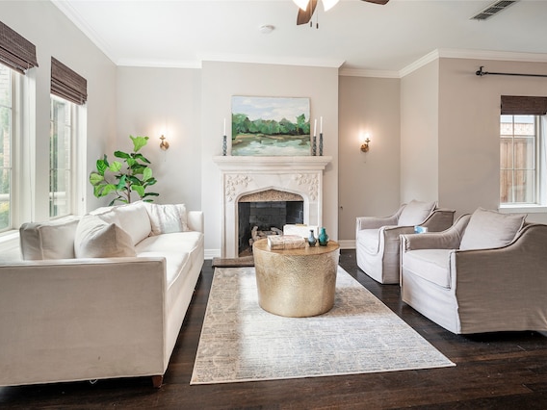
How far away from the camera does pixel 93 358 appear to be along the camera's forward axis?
5.76ft

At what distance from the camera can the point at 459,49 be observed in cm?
455

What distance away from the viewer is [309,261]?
2.59 metres

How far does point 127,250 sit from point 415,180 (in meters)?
4.52

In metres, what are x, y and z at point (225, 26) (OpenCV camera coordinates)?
(-0.56, -2.10, 3.81)

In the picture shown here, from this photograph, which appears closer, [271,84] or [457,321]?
[457,321]

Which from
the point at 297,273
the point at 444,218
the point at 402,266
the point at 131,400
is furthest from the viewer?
the point at 444,218

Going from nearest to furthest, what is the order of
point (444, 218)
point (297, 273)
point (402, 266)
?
1. point (297, 273)
2. point (402, 266)
3. point (444, 218)

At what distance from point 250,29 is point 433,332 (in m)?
3.70

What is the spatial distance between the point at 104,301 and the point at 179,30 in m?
3.42

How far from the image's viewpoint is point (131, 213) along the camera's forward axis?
3.35 metres

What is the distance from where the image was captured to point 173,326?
215 centimetres

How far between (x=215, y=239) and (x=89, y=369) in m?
3.14

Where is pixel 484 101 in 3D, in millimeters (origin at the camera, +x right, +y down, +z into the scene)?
(3084, -1511, 4731)

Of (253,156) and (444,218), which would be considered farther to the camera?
(253,156)

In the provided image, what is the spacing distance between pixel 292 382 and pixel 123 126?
4.52m

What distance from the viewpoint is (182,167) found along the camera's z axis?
5.08 m

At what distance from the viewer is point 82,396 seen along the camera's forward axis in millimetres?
1743

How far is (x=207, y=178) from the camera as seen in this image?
480 centimetres

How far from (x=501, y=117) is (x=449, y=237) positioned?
9.80 ft

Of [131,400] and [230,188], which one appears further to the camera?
[230,188]

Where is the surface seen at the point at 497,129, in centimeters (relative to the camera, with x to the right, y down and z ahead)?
(329, -111, 476)

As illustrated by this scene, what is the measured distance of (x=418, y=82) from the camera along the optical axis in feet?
16.7
